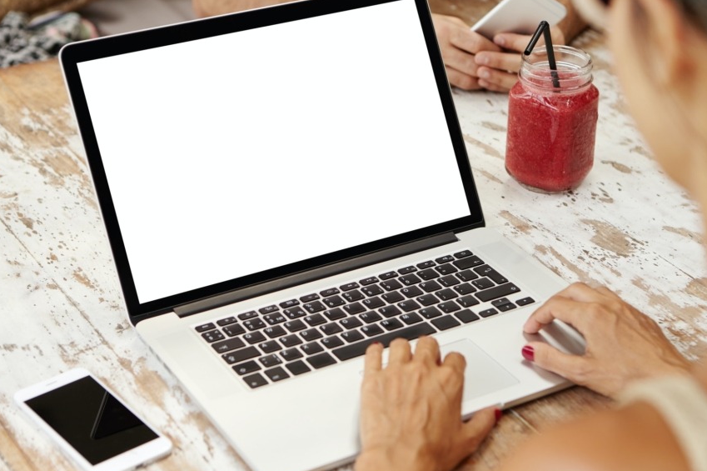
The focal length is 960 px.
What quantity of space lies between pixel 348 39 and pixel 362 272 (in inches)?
9.5

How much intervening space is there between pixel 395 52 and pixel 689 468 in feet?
2.07

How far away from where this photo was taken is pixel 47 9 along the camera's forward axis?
2.22m

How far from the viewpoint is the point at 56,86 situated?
1381mm

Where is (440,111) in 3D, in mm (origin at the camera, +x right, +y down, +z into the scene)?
(92, -131, 1016)

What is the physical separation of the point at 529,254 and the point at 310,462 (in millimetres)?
369

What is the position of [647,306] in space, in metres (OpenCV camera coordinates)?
(0.29, 0.07, 0.94)

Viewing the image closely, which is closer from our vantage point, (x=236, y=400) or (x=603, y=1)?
(x=603, y=1)

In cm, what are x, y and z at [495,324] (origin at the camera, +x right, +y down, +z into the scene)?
(13, 8, 88)

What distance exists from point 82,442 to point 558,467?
414mm

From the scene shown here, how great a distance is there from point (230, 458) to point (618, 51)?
16.8 inches

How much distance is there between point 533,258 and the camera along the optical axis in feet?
3.19

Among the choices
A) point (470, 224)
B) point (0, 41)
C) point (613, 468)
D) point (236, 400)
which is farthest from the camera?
point (0, 41)

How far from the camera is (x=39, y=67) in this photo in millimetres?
1431

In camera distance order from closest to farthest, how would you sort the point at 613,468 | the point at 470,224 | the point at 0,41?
the point at 613,468 → the point at 470,224 → the point at 0,41

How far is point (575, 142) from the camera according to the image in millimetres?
1099

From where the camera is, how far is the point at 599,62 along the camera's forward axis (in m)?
1.46

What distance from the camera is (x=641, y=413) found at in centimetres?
49

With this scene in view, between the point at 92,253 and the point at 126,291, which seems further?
the point at 92,253

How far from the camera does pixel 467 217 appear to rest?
1.01 metres

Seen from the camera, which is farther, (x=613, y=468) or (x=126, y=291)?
(x=126, y=291)

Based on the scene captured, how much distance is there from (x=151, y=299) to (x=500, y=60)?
0.66 m

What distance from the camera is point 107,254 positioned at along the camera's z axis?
1.03 metres
